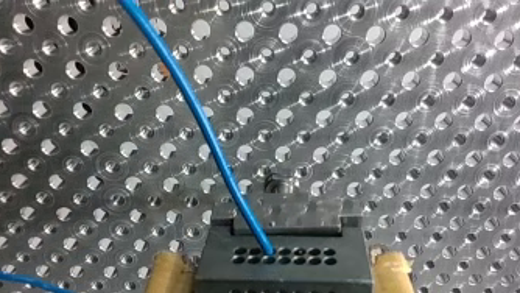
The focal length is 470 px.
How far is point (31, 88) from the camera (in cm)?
22.5
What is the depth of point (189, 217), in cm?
26.1
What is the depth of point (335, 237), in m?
0.123
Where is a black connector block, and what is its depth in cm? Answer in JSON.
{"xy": [281, 273], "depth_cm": 11.3}
